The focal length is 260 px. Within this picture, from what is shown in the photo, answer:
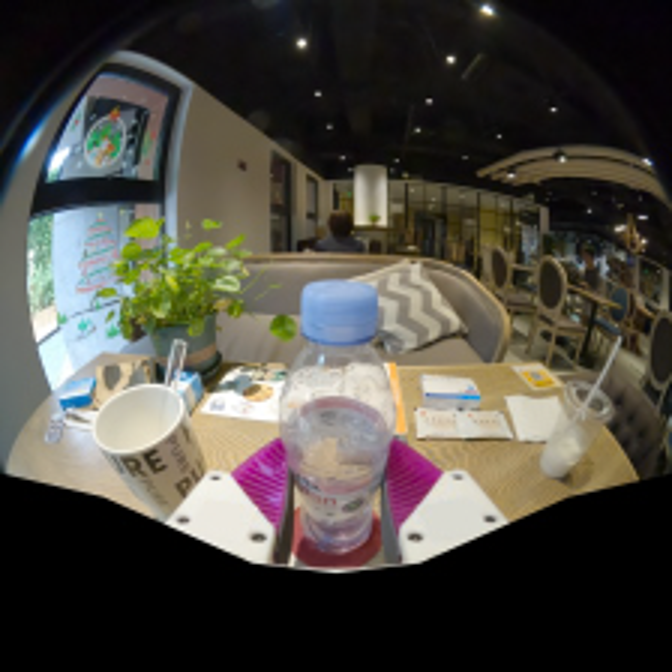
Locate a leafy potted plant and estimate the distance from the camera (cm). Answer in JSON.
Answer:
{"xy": [175, 286], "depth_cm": 32.4}

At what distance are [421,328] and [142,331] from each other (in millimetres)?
1367

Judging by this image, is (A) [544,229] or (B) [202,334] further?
(A) [544,229]

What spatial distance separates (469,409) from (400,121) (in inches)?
176.14

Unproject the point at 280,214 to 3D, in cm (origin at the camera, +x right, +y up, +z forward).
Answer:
(-88.7, 186.2, 370.4)

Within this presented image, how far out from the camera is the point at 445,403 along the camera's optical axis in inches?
14.47

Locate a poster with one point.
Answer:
(115, 136)

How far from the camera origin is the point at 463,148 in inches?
138.28

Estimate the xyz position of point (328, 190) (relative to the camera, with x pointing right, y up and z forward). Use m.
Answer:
(-0.223, 3.489, 5.676)

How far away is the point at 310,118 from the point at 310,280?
139.88 inches

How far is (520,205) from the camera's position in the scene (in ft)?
15.159

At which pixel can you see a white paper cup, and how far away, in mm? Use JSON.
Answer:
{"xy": [151, 445], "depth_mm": 124}

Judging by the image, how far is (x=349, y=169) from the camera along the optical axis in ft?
16.900

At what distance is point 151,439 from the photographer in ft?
0.603

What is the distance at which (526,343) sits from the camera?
2493 mm

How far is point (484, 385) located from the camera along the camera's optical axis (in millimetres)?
420

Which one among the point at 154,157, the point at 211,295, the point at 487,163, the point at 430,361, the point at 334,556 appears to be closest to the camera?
the point at 334,556

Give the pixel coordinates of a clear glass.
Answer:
[577,421]

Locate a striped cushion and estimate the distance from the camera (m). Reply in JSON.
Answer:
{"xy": [415, 301], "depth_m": 1.125}

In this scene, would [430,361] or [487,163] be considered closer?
[430,361]

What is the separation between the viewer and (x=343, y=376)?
0.298ft

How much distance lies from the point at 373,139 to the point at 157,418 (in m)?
5.341
